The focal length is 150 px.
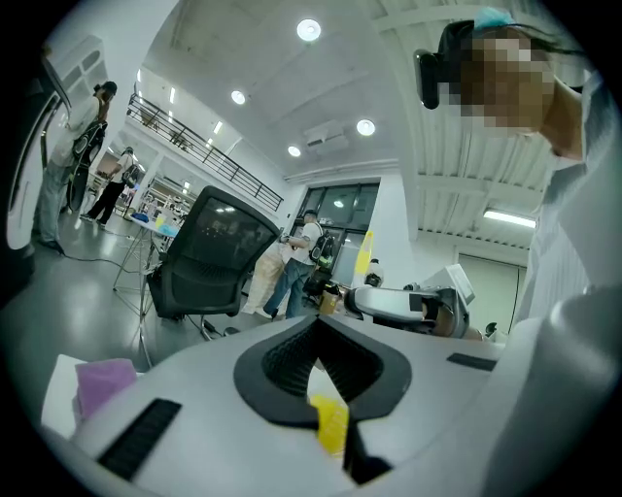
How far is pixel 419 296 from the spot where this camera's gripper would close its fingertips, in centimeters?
10.5

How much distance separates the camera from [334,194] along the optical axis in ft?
17.336

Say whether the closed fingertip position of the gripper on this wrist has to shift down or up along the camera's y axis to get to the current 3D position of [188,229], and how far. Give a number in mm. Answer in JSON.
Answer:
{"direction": "up", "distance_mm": 113}

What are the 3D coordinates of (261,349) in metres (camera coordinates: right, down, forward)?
(-0.025, 0.051, 0.060)

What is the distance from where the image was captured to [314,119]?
136.73 inches

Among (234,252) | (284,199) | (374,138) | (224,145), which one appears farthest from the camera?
(284,199)

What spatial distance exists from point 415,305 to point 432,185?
7.457 ft

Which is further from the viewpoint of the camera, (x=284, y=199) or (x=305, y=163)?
(x=284, y=199)

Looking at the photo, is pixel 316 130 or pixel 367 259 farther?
pixel 316 130

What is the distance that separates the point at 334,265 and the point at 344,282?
2.072 feet

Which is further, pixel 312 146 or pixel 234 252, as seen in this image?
pixel 312 146

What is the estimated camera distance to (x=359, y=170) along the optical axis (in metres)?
4.438

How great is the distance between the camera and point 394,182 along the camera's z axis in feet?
12.138

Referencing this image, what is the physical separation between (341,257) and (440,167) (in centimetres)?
340.3

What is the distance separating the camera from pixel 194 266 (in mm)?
550

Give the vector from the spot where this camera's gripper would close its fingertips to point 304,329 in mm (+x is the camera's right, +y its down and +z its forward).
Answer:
(-13, 0, -26)

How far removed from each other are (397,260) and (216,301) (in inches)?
138.95

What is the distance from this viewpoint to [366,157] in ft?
13.337

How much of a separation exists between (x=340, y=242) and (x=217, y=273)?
13.558 feet

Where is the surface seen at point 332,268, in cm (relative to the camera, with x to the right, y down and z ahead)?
(60.9, 71.6, 439.2)

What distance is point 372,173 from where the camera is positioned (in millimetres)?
4179

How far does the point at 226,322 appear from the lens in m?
1.209

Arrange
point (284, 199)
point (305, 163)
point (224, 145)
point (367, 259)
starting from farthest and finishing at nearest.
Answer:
point (284, 199), point (305, 163), point (224, 145), point (367, 259)

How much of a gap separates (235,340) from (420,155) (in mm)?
2179

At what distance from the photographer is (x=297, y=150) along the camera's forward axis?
4.688 metres

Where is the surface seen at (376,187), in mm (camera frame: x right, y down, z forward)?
(2090, -1881, 4406)

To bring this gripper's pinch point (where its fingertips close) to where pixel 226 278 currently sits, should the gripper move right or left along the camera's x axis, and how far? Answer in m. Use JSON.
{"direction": "left", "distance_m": 0.475}
